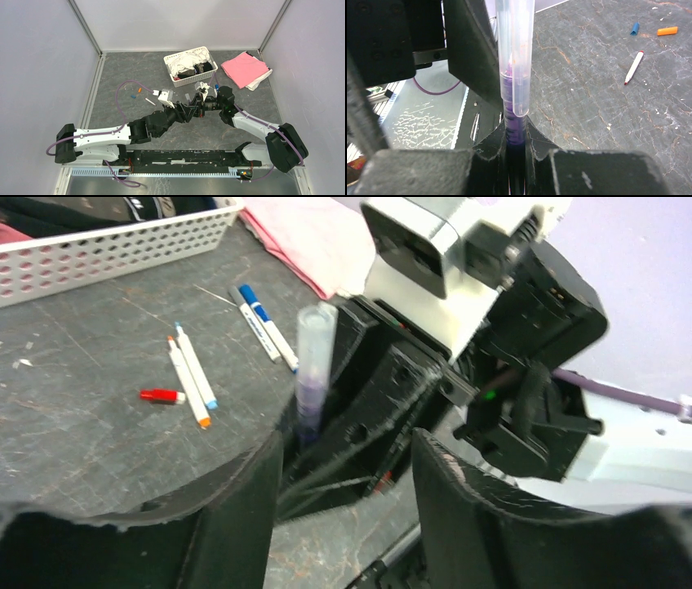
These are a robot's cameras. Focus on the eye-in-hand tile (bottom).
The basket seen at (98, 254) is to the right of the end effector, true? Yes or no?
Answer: no
